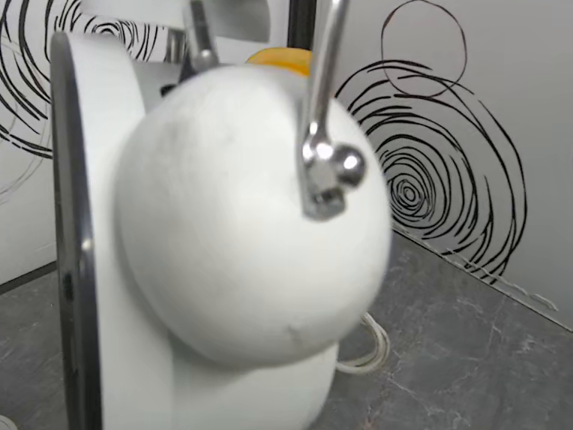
Of the spot at 226,70 and the spot at 433,429, the one sitting further away is the spot at 433,429.
As the crow flies, the spot at 433,429 to the spot at 243,205 is 455 mm.
Between the spot at 508,269 and the spot at 183,124, the object deeper in the scene is the spot at 508,269.
Of the spot at 425,29 and the spot at 243,205, the one in front from the camera's view is the spot at 243,205.
From the viewpoint of this photo, the spot at 408,177 is 740 mm away.
distance from the spot at 183,124 to the spot at 226,70 is roughly 13 mm
